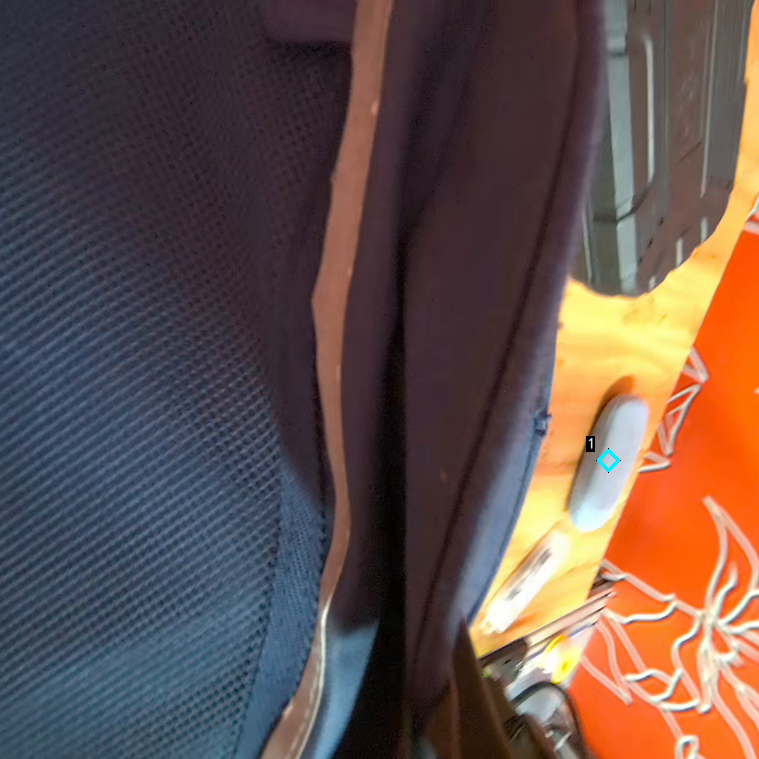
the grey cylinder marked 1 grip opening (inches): 2.4
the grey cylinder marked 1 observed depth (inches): 19.0
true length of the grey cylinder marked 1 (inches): 6.6
